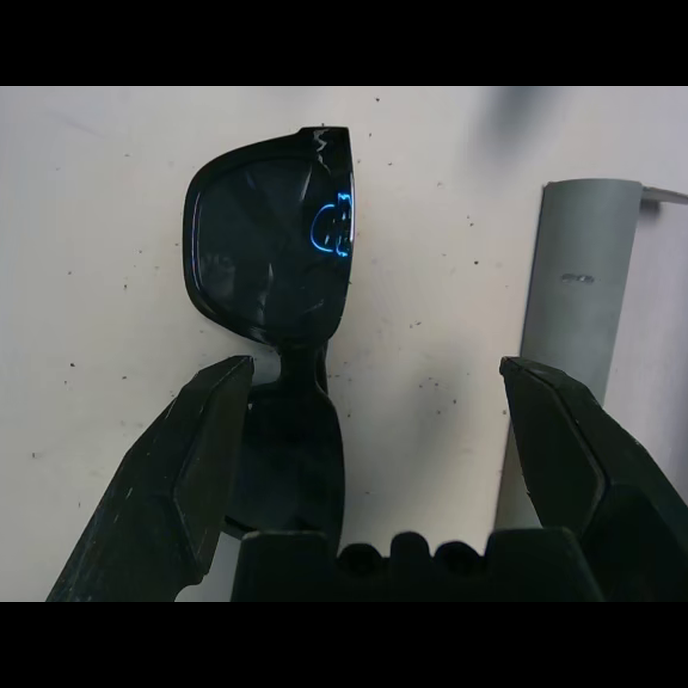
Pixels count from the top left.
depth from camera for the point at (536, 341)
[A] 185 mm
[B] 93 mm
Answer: [A] 185 mm
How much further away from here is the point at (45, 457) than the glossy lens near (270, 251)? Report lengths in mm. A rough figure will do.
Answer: 21 mm.
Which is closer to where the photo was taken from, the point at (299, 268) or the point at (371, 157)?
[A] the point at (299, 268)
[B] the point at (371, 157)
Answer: [A] the point at (299, 268)
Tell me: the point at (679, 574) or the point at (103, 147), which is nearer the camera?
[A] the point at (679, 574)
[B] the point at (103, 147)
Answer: [A] the point at (679, 574)
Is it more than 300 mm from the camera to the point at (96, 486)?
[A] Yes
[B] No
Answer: [B] No
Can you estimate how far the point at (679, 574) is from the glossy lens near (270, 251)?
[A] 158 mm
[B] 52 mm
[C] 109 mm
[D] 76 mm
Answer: [C] 109 mm
